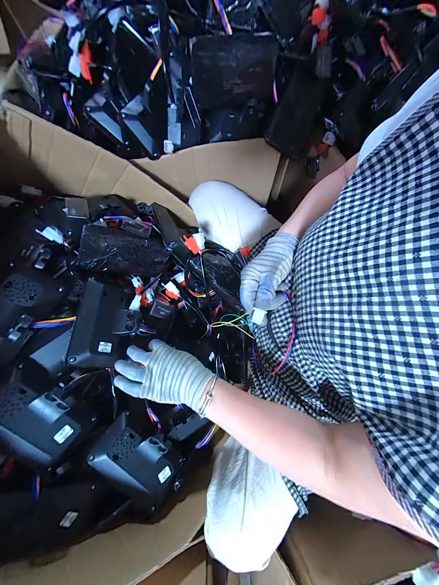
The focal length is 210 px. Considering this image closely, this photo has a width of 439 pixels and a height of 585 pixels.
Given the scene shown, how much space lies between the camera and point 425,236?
16.2 cm

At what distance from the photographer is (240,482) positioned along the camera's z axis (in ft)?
1.145

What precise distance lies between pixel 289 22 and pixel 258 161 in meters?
0.213

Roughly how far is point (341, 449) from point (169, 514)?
35.0 cm

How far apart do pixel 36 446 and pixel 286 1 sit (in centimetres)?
81.7

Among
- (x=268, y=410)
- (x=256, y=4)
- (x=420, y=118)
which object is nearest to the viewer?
(x=420, y=118)

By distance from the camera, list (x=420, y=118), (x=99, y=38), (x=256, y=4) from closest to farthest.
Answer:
1. (x=420, y=118)
2. (x=256, y=4)
3. (x=99, y=38)

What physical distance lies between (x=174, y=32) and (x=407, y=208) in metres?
0.506

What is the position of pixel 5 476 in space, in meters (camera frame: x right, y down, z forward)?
(-0.324, 0.277, 0.313)

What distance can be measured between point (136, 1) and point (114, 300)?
514mm

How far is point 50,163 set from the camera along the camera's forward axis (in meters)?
0.382

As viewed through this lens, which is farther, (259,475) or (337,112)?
(337,112)

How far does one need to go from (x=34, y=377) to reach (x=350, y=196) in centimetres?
50.4

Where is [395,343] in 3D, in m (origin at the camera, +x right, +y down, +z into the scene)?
(0.152, 0.044, 0.179)

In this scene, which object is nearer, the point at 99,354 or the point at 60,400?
the point at 60,400

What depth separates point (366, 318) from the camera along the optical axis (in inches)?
7.72

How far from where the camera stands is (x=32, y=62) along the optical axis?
410 millimetres

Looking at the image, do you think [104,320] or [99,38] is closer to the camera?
[104,320]

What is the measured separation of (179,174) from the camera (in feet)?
1.600

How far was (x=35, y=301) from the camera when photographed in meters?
0.329

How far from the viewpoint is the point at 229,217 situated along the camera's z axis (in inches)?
19.01

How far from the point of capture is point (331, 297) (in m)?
0.229

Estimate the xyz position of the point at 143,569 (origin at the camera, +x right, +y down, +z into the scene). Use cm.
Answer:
(-10.4, 38.1, 28.6)
